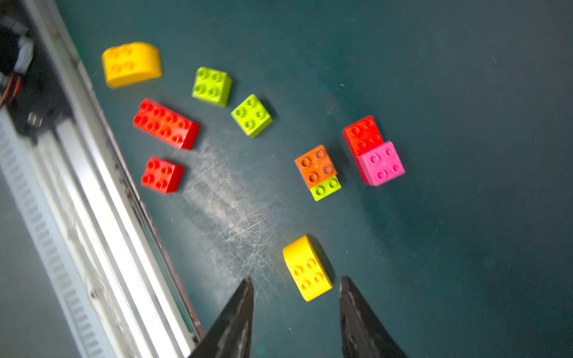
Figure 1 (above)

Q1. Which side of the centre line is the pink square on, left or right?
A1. right

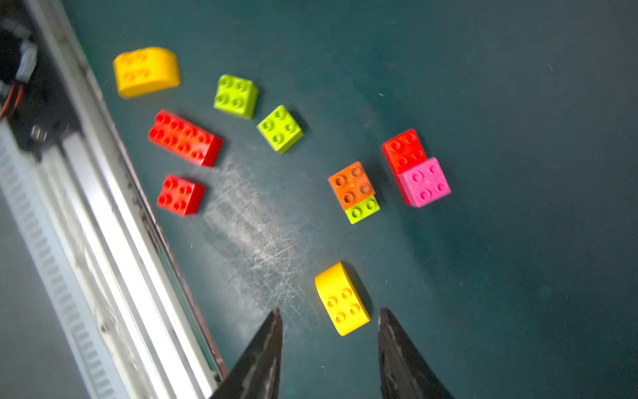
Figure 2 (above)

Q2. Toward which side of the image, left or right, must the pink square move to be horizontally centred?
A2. left

